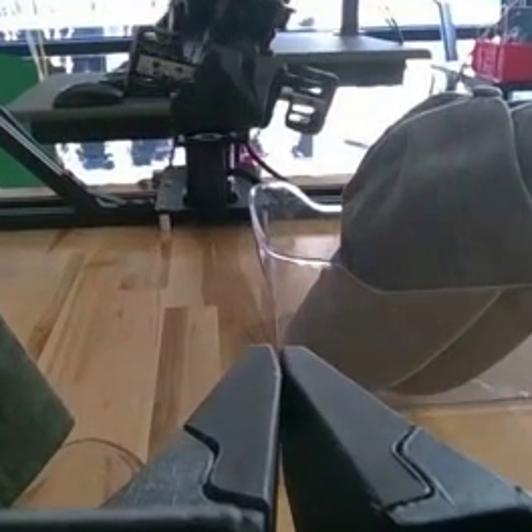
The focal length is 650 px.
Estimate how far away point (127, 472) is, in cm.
35.4
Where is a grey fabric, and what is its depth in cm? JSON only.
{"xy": [482, 208], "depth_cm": 35.5}
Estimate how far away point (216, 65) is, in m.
0.54
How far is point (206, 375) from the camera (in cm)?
44.4
